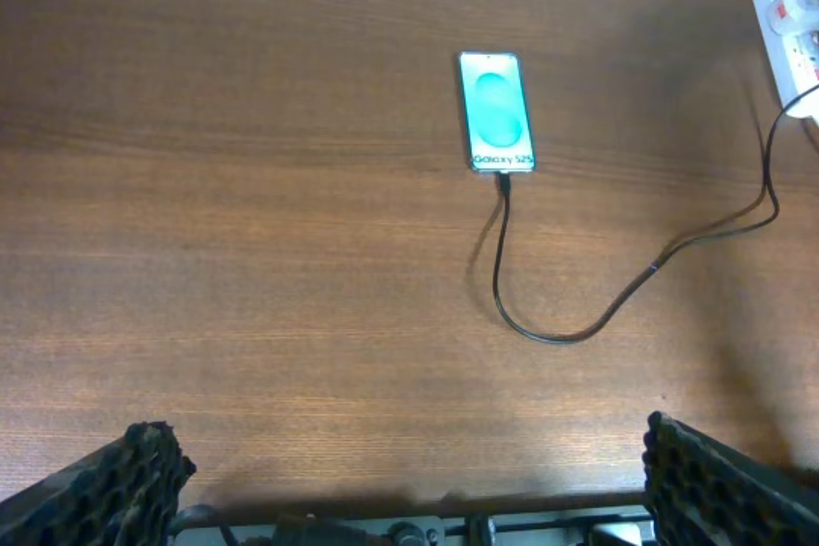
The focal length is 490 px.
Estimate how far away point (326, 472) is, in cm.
40.9
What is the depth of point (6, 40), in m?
0.47
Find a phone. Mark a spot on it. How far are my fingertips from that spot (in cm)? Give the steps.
Where the fingertips would meet: pixel (413, 448), depth ≈ 9.5 cm
Phone: pixel (496, 112), depth ≈ 53.3 cm
Forward = object depth − fingertip depth = 53.3 − 9.5 = 43.8 cm
Right of the fingertips ≈ 8.6 cm
Down from the fingertips ≈ -20.8 cm
Distance = √(forward² + right² + down²) = √(43.8² + 8.6² + (-20.8)²) = 49.2 cm
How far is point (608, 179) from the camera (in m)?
0.54
